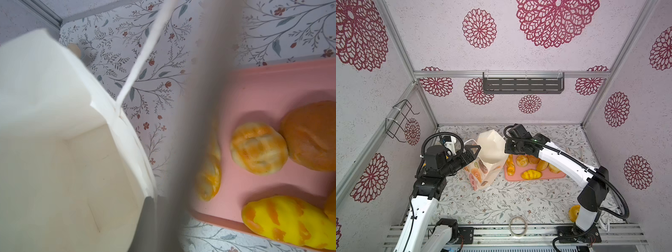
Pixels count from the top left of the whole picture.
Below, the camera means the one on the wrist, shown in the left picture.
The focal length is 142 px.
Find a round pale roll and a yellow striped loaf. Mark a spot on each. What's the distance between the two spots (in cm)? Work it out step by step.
Round pale roll: pixel (258, 149), depth ≈ 21.3 cm
Yellow striped loaf: pixel (295, 225), depth ≈ 19.4 cm
Difference in the image plane ≈ 10.0 cm
Depth difference = 21.3 - 19.4 = 1.9 cm
Total distance = √(difference in the image plane² + depth difference²) = √(10.0² + 1.9²) = 10.2 cm
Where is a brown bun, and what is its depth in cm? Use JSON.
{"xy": [324, 136], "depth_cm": 18.8}
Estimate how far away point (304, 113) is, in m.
0.207
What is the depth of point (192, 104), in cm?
30.6
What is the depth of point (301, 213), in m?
0.196
